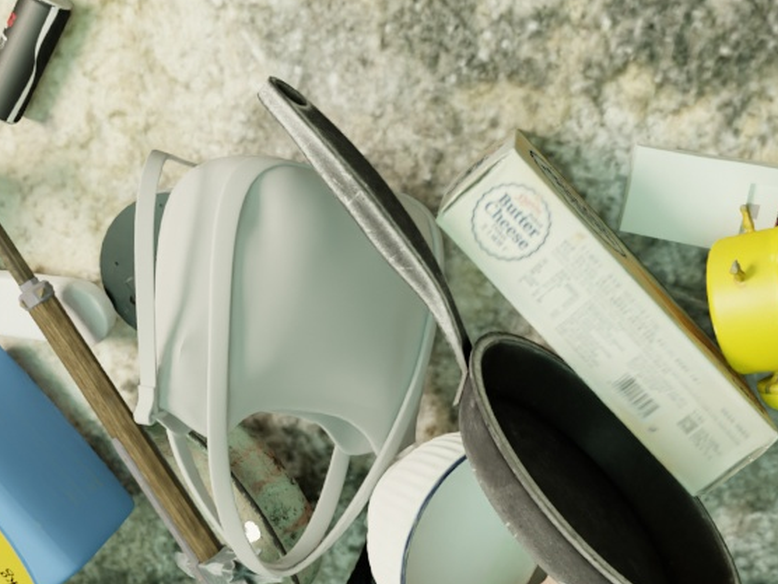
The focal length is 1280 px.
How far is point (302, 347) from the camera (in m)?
0.66
